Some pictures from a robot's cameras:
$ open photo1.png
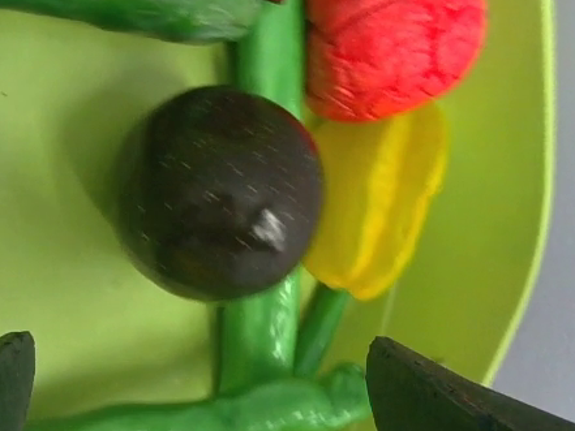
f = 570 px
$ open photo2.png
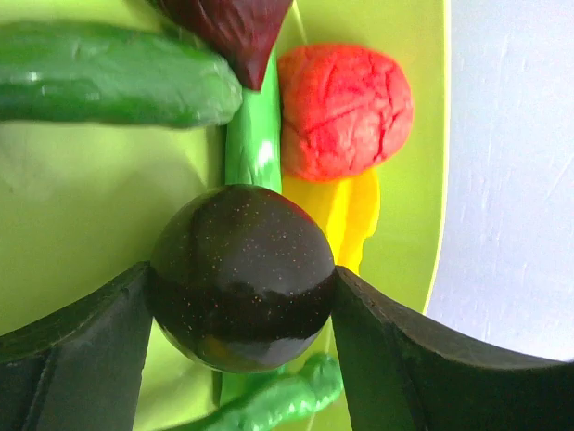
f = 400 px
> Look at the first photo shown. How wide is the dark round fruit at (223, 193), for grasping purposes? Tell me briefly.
The real width of the dark round fruit at (223, 193) is roughly 5.3 centimeters.
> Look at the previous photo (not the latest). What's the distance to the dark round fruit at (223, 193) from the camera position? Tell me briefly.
The dark round fruit at (223, 193) sits 14.7 centimeters from the camera.
